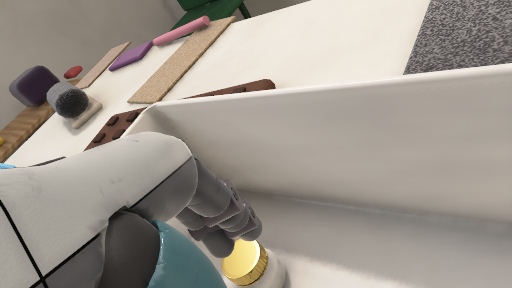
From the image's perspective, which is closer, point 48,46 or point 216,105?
point 216,105

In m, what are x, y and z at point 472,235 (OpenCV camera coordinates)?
(0.203, 0.086, 0.338)

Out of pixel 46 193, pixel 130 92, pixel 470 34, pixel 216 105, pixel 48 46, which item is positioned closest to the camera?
pixel 46 193

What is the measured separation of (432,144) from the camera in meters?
0.292

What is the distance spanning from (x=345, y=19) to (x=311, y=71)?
0.172m

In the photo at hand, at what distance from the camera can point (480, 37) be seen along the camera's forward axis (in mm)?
500

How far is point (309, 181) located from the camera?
43.1cm

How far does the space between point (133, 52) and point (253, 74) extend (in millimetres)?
801

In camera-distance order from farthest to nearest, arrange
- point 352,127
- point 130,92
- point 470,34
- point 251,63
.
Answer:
point 130,92, point 251,63, point 470,34, point 352,127

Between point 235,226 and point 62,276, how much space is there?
0.150 m

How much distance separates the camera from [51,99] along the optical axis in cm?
121.0

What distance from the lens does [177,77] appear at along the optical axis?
3.347ft

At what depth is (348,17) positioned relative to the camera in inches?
30.59

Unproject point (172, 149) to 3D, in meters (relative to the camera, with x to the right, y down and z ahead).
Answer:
(-0.032, 0.002, 0.140)

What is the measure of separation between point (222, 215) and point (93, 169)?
0.374ft

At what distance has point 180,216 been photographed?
22.9 cm

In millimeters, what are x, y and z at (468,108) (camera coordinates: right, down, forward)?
(148, -25, 250)

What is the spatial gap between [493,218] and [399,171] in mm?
93

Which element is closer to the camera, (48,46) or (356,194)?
(356,194)

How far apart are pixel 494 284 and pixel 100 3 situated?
3251 millimetres

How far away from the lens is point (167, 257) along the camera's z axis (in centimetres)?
9.3

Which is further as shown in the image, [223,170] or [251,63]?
[251,63]

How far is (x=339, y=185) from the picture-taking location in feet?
1.334
